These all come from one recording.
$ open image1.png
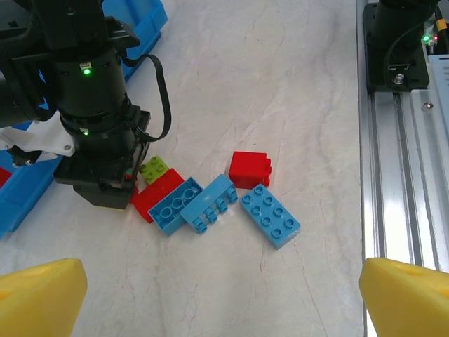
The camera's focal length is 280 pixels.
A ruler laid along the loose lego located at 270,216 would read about 6.6 cm.
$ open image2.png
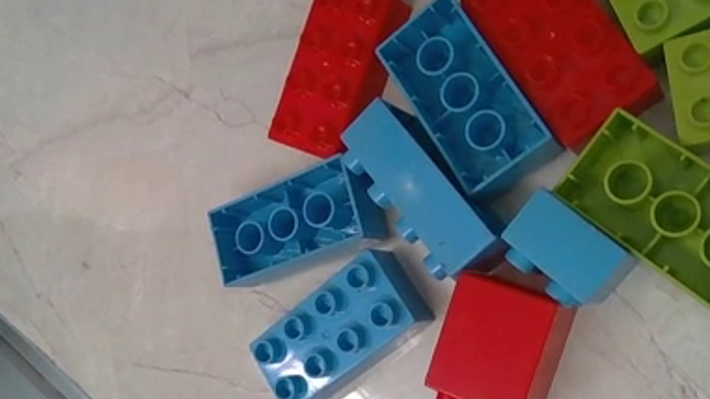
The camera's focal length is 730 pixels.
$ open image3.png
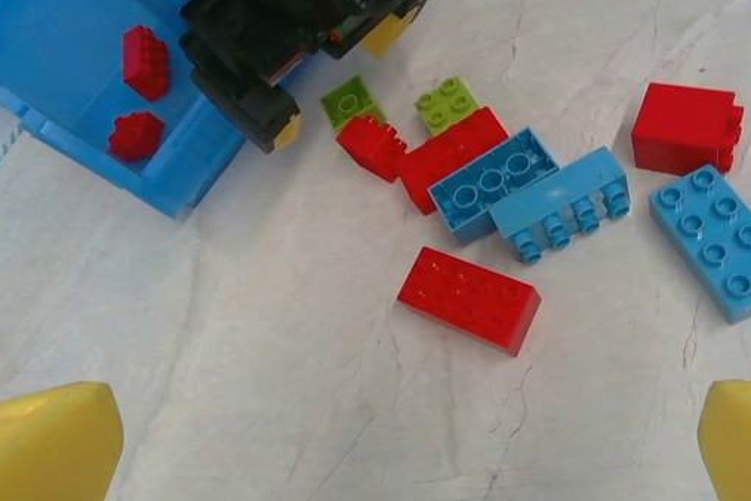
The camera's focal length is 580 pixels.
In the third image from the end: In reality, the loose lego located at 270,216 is 3.2 cm wide.
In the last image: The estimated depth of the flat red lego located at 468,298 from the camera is 28.1 cm.
